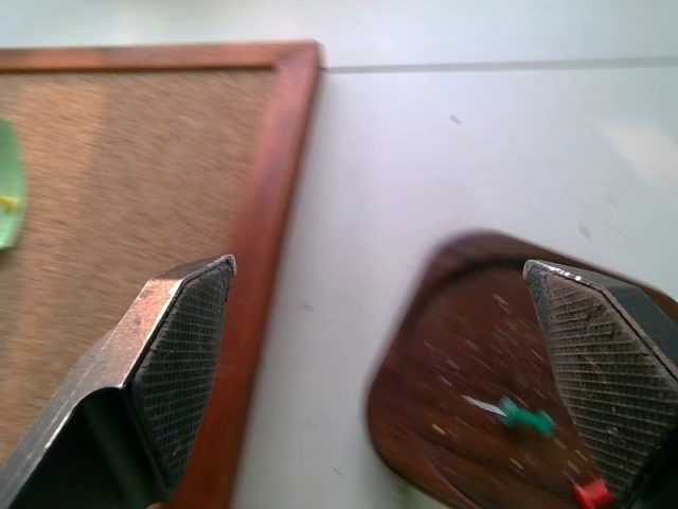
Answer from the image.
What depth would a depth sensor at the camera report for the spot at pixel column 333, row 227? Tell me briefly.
I'd say 18.2 centimeters.
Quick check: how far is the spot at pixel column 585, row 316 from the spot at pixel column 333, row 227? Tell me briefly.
Close to 11.6 centimeters.
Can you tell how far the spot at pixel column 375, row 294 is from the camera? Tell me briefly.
Depth: 16.6 centimeters.
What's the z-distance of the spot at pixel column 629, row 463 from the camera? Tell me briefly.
That's 6.6 centimeters.
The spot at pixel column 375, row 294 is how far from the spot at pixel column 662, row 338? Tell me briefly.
Somewhere around 10.8 centimeters.
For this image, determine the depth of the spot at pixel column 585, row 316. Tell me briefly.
7.9 centimeters.
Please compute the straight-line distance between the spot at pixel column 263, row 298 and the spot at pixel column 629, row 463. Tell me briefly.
approx 12.1 centimeters
